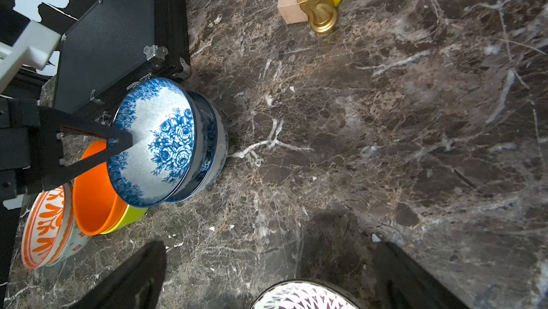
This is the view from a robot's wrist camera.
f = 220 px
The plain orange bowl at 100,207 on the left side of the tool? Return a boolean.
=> True
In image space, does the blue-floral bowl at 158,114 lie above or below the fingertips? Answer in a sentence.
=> The blue-floral bowl at 158,114 appears above the fingertips in the picture.
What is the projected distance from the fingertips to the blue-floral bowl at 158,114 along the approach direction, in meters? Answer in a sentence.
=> Counting only the direction the gripper points, the blue-floral bowl at 158,114 is ahead of the jaw tips by 0.156 meters.
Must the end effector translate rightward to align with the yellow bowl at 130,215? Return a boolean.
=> False
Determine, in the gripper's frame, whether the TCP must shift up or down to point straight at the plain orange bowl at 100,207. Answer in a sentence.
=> For pointing at the plain orange bowl at 100,207, the required vertical shift in gripper coordinates is down.
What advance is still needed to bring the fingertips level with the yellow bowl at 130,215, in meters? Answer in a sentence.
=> The gripper's remaining advance to be level with the yellow bowl at 130,215 is 0.131 meters.
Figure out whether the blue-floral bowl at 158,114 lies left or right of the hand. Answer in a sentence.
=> The lateral correction needed for the blue-floral bowl at 158,114 is to the left.
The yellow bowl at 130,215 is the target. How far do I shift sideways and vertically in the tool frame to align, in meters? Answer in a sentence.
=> Aligning the claw with the yellow bowl at 130,215 in the gripper frame takes 0.173 meters left and 0.125 meters down.
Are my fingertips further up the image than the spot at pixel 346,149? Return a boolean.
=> False.
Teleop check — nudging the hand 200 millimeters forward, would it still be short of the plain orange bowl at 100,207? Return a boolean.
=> False
